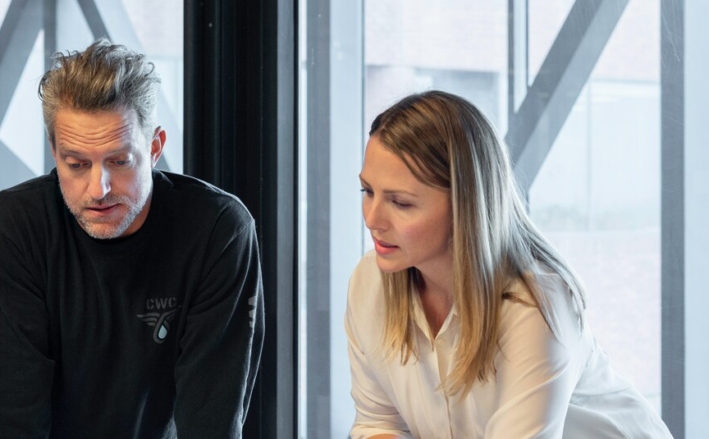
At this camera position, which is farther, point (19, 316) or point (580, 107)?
point (580, 107)

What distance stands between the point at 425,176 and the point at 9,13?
1.48 meters

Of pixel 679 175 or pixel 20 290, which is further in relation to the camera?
pixel 679 175

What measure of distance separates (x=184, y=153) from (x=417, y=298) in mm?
1408

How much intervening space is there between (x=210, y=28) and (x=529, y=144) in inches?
33.5

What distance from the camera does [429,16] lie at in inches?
116

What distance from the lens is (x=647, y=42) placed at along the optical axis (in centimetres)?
261

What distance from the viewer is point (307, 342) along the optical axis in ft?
10.3

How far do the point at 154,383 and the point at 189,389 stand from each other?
0.32 feet

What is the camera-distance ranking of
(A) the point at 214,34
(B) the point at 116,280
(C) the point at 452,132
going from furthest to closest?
(A) the point at 214,34 > (B) the point at 116,280 > (C) the point at 452,132

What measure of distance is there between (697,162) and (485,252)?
93cm

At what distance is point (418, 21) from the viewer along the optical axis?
2.97 m

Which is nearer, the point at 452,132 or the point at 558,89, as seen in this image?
the point at 452,132

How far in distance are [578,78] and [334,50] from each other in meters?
0.64

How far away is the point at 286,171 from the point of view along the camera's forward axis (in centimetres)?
312

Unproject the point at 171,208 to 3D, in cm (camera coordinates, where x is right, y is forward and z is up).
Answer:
(-29, 216, 2)

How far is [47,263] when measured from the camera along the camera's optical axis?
207cm

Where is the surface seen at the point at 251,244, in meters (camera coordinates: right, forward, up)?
(-0.17, 2.16, -0.04)

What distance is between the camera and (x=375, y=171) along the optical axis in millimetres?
1802

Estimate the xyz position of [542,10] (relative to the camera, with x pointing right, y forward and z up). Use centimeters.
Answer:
(38, 277, 43)

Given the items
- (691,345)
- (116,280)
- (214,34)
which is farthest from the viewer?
(214,34)

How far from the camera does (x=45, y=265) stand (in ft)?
6.79

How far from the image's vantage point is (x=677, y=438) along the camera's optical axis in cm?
258
